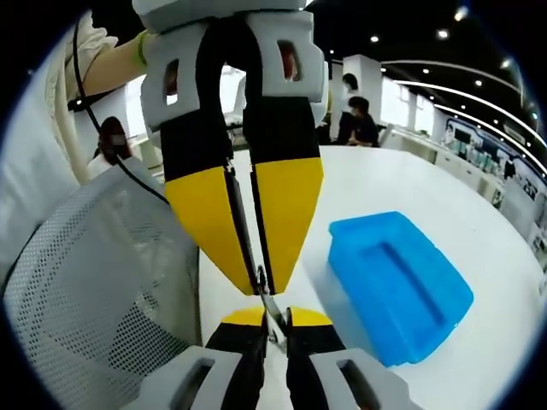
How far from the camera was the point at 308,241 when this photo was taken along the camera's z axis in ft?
0.823

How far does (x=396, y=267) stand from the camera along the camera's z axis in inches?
7.72

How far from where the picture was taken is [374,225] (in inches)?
8.35

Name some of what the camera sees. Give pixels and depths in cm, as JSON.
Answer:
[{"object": "blue plastic container", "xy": [402, 286], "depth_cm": 17.1}]

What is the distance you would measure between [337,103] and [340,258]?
4.673 m

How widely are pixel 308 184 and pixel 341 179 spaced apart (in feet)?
1.391

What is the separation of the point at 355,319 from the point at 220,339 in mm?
147

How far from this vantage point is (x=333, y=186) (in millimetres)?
396

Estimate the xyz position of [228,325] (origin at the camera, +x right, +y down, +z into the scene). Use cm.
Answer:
(-2.3, 5.1, 7.3)

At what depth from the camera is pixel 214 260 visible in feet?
0.180

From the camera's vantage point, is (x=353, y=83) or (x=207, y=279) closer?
(x=207, y=279)

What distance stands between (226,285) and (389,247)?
0.226 metres

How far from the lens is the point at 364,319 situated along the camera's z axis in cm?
14.1

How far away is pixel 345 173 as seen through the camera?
1.540 feet

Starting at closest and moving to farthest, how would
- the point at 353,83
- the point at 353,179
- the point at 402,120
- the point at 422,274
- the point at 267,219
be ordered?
1. the point at 267,219
2. the point at 422,274
3. the point at 353,179
4. the point at 353,83
5. the point at 402,120

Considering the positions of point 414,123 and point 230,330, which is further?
point 414,123

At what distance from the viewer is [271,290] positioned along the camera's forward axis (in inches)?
2.46

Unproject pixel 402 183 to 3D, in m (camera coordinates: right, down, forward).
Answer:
(0.384, -0.110, 0.439)
